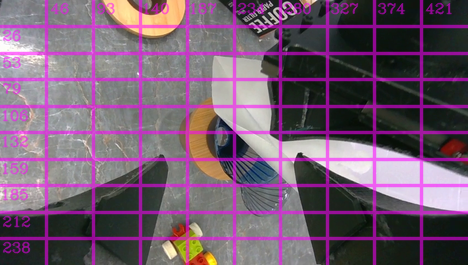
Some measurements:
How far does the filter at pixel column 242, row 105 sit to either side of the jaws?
right by 0.8 cm

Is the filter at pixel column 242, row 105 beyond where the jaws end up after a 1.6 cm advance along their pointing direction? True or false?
true

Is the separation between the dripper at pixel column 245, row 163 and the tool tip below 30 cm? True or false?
true

